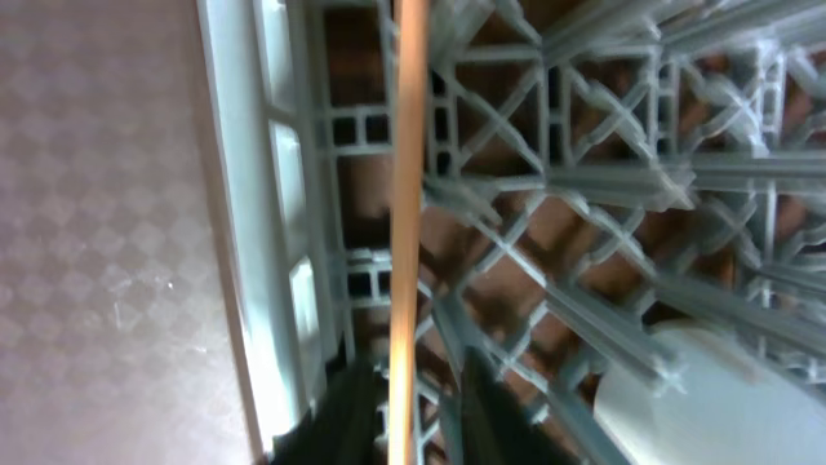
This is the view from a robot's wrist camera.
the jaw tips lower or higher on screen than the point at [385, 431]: higher
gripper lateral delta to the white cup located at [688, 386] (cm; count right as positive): 10.6
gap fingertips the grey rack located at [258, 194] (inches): 2.1
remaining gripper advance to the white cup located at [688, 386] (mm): 48
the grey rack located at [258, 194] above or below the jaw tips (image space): above
